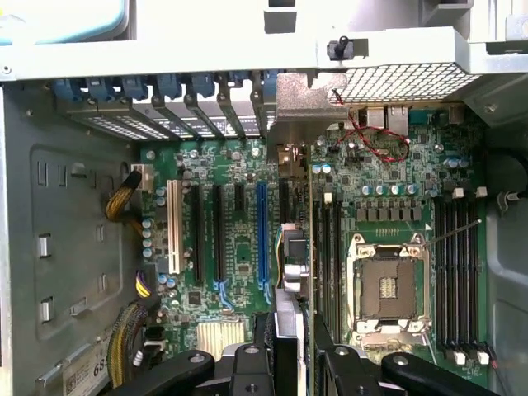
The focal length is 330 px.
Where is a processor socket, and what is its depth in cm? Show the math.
Pixel: (388, 284)
Opposite edges: (388, 244), (388, 334)
Size in pixels = 334 − 244 = 90 px
Physical size ≈ 8.2 cm
Depth = focal length × physical size / size in pixels = 330 × 8.2 / 90 = 30.1 cm
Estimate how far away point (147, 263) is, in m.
0.312
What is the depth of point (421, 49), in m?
0.151
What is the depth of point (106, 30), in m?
0.299
